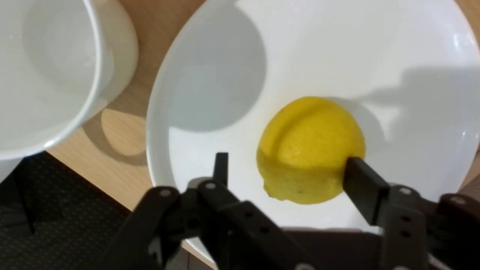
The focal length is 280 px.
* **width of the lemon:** 5.9 cm
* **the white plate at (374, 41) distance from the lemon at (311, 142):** 9.7 cm
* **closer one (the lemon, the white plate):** the lemon
